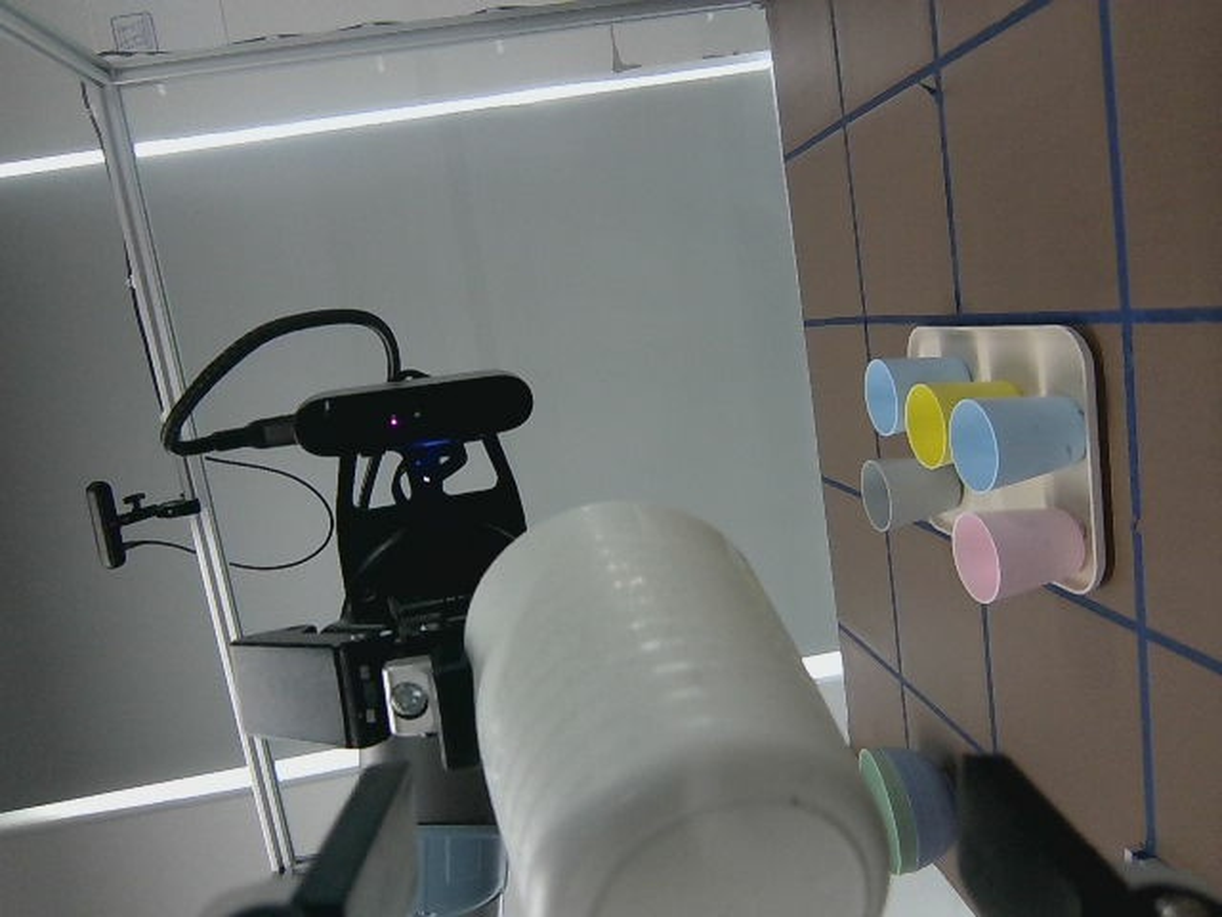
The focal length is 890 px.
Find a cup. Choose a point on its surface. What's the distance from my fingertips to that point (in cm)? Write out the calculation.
Where the fingertips would meet: pixel (680, 778), depth ~ 16.0 cm
Cup: pixel (1012, 553), depth ~ 70.7 cm
Ahead = object depth - fingertip depth = 70.7 - 16.0 = 54.7 cm
Right of the fingertips ~ 30.5 cm
Down from the fingertips ~ 1.8 cm
Total distance = sqrt(ahead**2 + right**2 + down**2) = sqrt(54.7**2 + 30.5**2 + 1.8**2) = 62.7 cm
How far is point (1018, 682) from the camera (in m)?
0.87
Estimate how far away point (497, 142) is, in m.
2.20
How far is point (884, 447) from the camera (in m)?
1.10
